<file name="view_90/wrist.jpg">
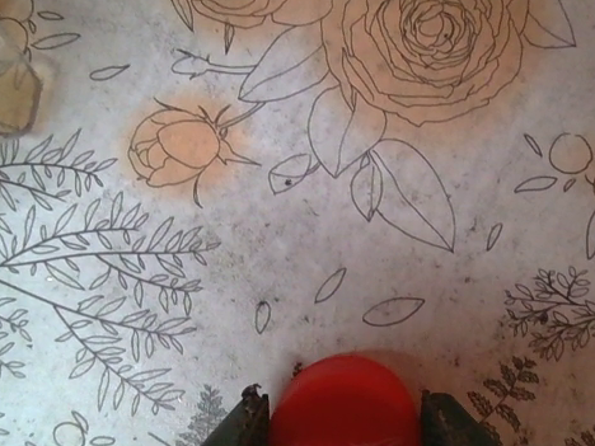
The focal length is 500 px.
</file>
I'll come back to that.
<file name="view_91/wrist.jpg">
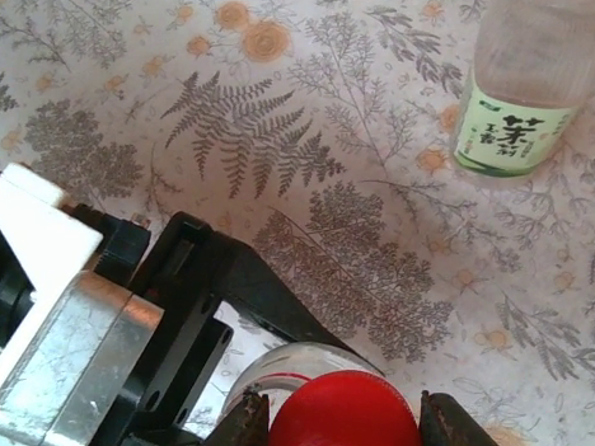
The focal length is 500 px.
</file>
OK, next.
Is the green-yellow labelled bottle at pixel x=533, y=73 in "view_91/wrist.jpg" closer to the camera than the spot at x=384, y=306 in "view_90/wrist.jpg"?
No.
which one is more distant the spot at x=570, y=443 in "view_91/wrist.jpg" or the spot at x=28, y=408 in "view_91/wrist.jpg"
The spot at x=570, y=443 in "view_91/wrist.jpg".
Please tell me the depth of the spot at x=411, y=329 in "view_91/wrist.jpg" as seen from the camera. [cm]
33.3 cm.
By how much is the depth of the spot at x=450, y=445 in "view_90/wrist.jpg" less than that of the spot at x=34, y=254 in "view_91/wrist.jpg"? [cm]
6.4 cm.
